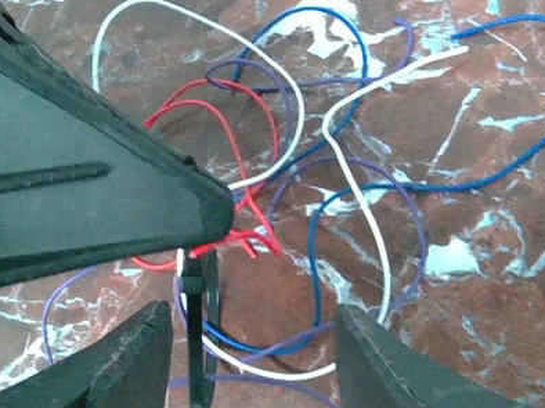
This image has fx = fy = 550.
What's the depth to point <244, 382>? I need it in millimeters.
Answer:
I'd estimate 206 mm.
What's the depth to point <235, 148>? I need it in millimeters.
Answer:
I'd estimate 250 mm.
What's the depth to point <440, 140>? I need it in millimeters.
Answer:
I'd estimate 212 mm.
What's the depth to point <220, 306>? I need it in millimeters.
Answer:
I'd estimate 222 mm.
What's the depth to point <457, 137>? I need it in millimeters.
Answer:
I'd estimate 209 mm.
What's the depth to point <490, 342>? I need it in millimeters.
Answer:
I'd estimate 177 mm.
